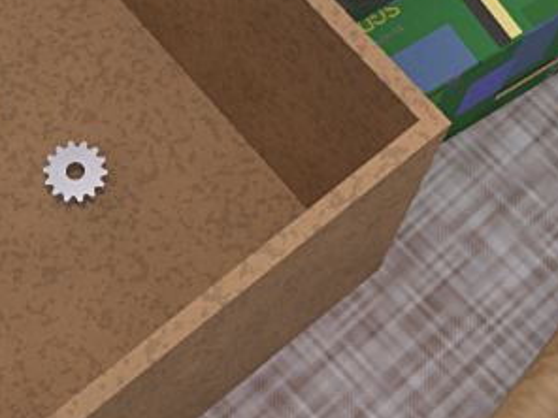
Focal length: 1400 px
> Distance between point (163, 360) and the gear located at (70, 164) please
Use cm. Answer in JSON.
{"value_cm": 19.3}
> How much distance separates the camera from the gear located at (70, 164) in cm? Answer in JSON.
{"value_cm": 58.7}
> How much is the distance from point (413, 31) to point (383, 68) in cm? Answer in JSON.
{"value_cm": 9.8}
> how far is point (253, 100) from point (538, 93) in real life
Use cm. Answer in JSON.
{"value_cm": 14.0}
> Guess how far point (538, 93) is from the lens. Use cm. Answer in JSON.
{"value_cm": 62.3}
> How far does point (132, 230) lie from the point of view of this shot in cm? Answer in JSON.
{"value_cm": 58.9}
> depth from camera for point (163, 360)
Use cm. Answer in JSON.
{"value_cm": 41.2}
